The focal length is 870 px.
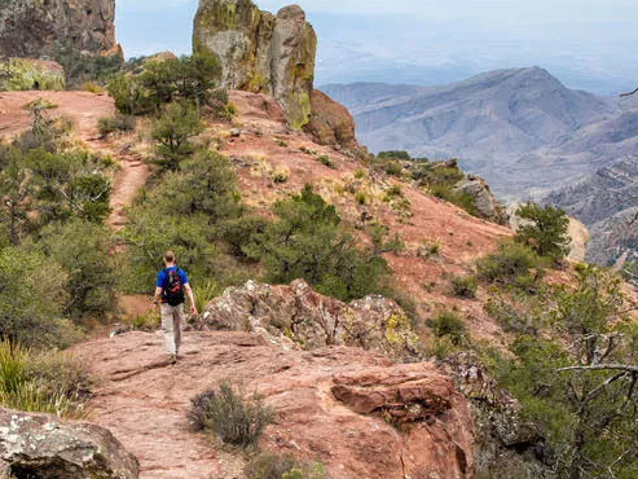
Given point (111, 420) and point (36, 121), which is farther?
point (36, 121)

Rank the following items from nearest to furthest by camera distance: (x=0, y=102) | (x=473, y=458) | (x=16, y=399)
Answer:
(x=16, y=399) < (x=473, y=458) < (x=0, y=102)

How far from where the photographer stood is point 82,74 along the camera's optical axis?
70.2 meters

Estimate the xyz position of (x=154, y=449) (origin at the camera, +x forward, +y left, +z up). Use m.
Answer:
(9.73, 1.91, -2.44)

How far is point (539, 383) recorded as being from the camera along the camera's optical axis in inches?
597

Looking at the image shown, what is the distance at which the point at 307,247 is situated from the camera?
21.4 metres

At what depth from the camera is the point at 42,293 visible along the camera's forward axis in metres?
13.4

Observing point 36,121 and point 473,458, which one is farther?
point 36,121

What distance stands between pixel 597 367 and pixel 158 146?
23.0 metres

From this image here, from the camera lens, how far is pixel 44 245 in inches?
680

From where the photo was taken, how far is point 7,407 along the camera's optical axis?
8975 mm

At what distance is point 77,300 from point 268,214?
9124mm

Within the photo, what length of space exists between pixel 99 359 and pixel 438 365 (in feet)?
18.8

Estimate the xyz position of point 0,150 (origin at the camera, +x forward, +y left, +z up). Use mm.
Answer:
(26580, 9899, 2715)

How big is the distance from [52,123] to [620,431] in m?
23.0

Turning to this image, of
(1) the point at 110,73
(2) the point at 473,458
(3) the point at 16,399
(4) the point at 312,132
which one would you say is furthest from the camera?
(1) the point at 110,73

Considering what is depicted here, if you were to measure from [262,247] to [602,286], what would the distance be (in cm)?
825

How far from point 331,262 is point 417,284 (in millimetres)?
4713

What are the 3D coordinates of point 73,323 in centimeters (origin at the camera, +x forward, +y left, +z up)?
(1552, 452, -154)

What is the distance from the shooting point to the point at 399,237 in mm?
27395

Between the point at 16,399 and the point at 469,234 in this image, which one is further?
the point at 469,234

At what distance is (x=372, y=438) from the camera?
403 inches

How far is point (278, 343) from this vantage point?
13.3 metres
